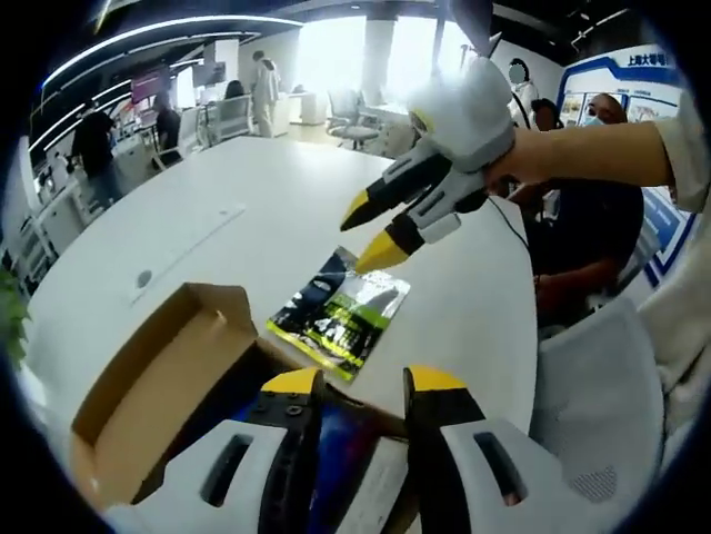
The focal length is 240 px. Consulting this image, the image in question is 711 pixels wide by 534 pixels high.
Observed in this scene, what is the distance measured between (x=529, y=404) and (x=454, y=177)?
0.274 m

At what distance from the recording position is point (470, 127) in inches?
4.92

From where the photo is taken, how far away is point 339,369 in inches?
9.00

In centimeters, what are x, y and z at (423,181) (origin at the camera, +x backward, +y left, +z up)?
(-20.4, -5.6, 7.7)

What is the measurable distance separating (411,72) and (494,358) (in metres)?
4.712

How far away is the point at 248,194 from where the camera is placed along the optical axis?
1.546ft

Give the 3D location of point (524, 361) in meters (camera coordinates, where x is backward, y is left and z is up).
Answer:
(-0.240, -0.215, -0.128)

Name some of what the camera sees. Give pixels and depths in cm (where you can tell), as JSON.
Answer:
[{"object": "seated person", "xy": [594, 223]}, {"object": "grey chair", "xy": [600, 423]}, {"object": "box", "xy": [144, 367]}, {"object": "pouch", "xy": [339, 314], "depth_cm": 27.8}]

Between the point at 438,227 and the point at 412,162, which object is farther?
the point at 412,162

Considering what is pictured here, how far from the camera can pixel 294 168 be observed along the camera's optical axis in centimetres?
58.1

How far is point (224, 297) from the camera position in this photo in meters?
0.173

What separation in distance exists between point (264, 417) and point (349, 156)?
28.62 inches

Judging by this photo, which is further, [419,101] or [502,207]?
[502,207]

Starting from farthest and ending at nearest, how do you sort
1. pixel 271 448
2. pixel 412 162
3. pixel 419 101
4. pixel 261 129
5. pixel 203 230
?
1. pixel 261 129
2. pixel 203 230
3. pixel 412 162
4. pixel 419 101
5. pixel 271 448

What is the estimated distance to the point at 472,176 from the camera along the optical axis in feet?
0.509

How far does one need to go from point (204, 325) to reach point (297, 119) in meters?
4.800

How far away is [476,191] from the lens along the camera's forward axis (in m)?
0.159

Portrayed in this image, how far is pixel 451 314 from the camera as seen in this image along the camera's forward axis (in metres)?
0.291
